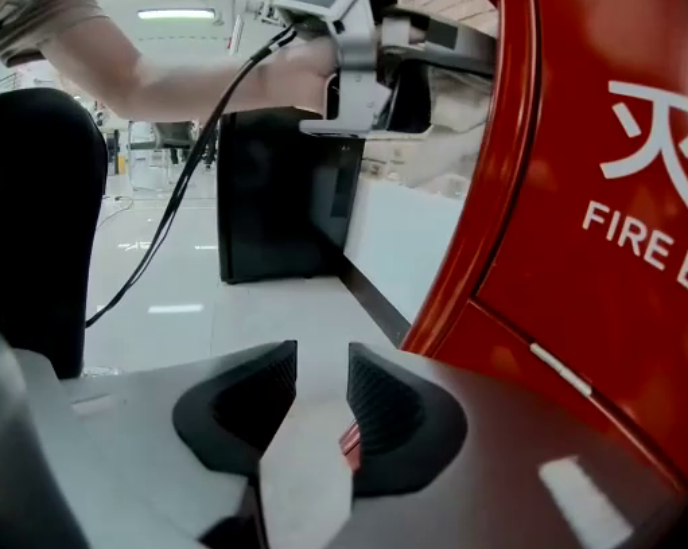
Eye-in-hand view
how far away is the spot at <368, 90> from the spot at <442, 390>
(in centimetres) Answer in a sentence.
The spot at <368, 90> lies at a distance from the spot at <442, 390> of about 18.4 cm.

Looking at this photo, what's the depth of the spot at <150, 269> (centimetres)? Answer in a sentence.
The camera sees the spot at <150, 269> at a depth of 49.4 cm.

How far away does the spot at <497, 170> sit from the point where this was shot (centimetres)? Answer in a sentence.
The spot at <497, 170> appears at a camera distance of 8.3 cm.

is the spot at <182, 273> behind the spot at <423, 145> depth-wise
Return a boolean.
true

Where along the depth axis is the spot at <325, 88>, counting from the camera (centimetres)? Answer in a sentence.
In this image, the depth of the spot at <325, 88> is roughly 12.5 cm.

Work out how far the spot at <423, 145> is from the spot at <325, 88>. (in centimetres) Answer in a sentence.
The spot at <423, 145> and the spot at <325, 88> are 37.3 cm apart.

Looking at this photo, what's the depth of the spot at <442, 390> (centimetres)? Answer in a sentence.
The spot at <442, 390> lies at roughly 6.8 cm from the camera.

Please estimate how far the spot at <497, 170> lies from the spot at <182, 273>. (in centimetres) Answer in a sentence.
In the real scene, the spot at <497, 170> and the spot at <182, 273> are separated by 73.1 cm, point to point.

